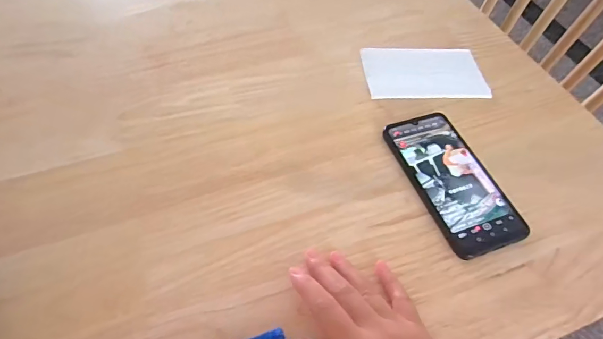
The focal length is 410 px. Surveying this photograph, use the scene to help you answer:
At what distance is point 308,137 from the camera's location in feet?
1.40

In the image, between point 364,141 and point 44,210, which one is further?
point 364,141

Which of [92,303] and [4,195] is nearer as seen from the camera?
[92,303]

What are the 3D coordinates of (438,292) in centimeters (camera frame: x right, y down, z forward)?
(11.3, 10.1, 33.5)

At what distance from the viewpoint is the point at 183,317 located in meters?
0.31

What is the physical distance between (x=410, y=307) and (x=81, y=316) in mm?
248

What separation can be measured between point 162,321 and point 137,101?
0.770 ft

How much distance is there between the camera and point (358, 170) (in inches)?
15.77

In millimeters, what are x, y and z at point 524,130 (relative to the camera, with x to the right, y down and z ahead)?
(243, -43, 447)

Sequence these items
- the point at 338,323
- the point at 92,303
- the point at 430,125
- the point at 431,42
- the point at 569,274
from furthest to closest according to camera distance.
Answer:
the point at 431,42, the point at 430,125, the point at 569,274, the point at 92,303, the point at 338,323

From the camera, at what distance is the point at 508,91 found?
480 millimetres

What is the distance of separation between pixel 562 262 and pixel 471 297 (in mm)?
96

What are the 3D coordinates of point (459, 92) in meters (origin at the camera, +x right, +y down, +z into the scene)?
(0.181, -0.089, 0.469)

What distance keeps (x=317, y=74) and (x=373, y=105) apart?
0.08 meters

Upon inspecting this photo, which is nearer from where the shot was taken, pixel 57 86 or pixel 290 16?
pixel 57 86

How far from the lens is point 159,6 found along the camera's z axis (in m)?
0.54

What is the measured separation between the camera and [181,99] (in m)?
0.44

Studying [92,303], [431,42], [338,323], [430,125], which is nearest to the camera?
[338,323]

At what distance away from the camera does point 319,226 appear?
0.36 meters

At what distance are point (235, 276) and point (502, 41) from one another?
0.46 metres

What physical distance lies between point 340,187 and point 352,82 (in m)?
0.14

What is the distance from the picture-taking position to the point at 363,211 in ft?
1.23

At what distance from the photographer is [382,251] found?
354 millimetres
